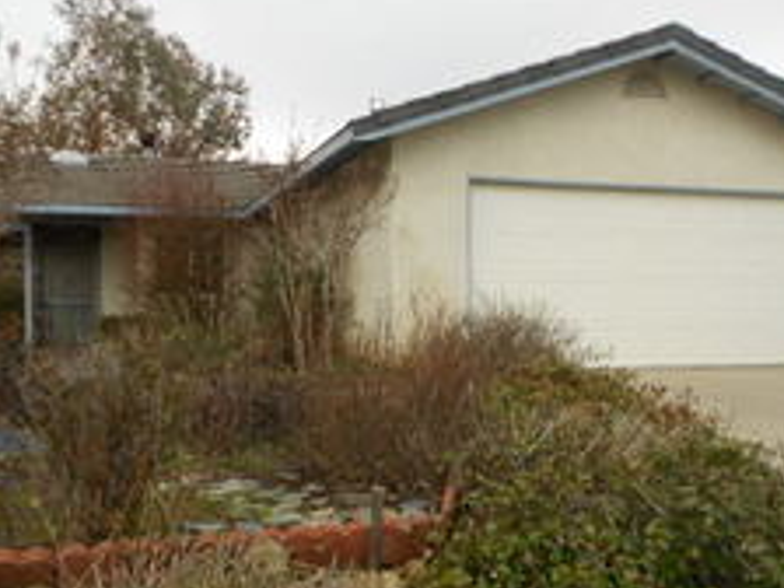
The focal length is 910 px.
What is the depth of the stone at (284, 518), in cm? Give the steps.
Opposite edges: (268, 524), (305, 519)
Physical span ≈ 16.2 cm
Span in the image = √((305 - 268)² + (524 - 519)²) = 37 px
Distance = focal length · physical span / span in the image = 910 · 16.2 / 37 = 398.4 cm
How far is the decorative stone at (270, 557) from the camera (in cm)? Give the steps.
Opposite edges: (245, 555), (288, 555)
Physical span ≈ 17.1 cm
Span in the image = 288 - 245 = 43 px
Distance = focal length · physical span / span in the image = 910 · 17.1 / 43 = 361.9 cm
